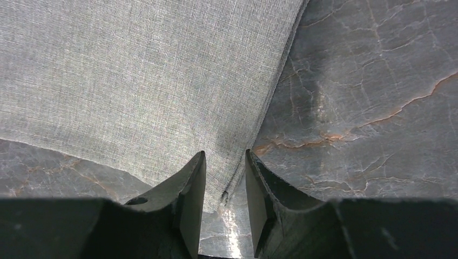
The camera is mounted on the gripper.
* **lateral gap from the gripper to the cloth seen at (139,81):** left by 2.4 inches
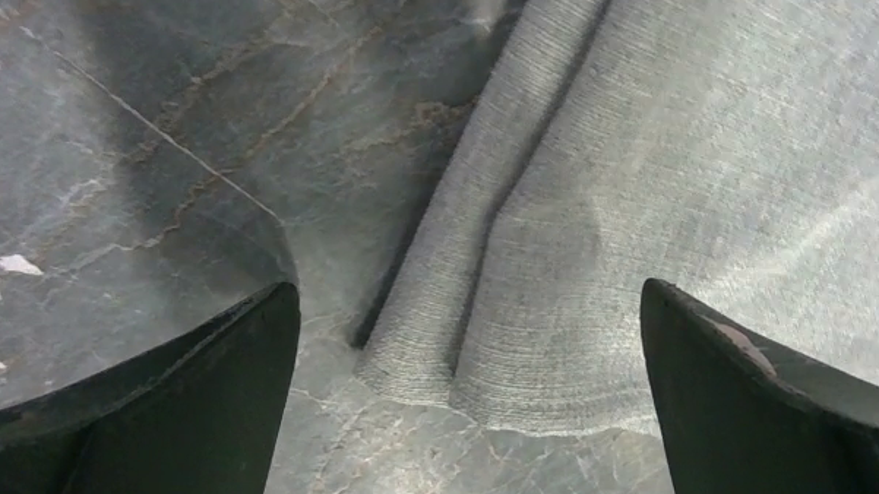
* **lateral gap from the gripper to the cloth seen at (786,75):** right by 3.3 inches
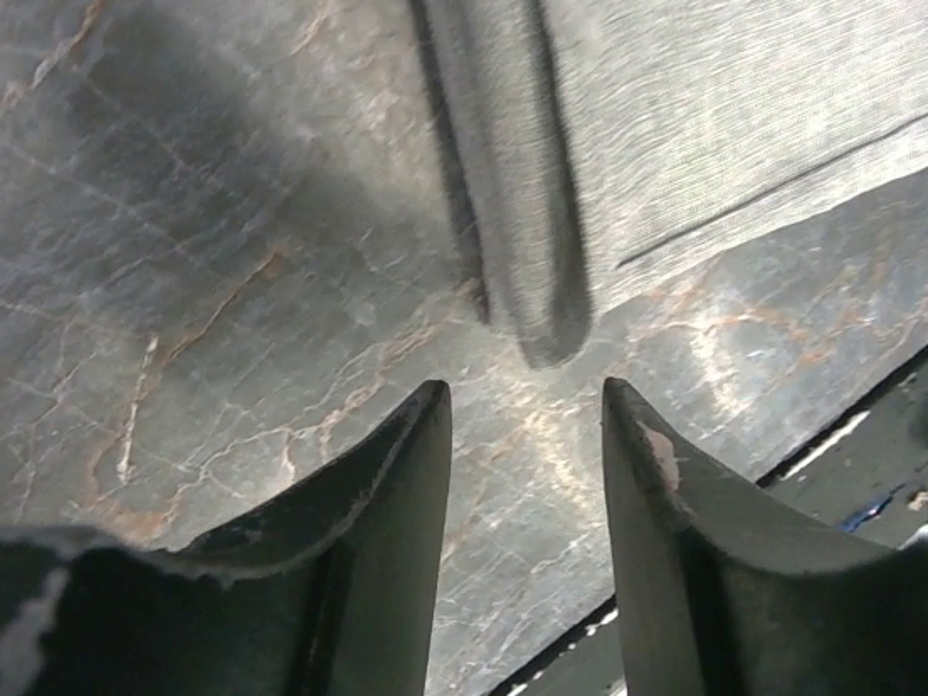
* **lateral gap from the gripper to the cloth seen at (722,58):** right by 1.9 inches
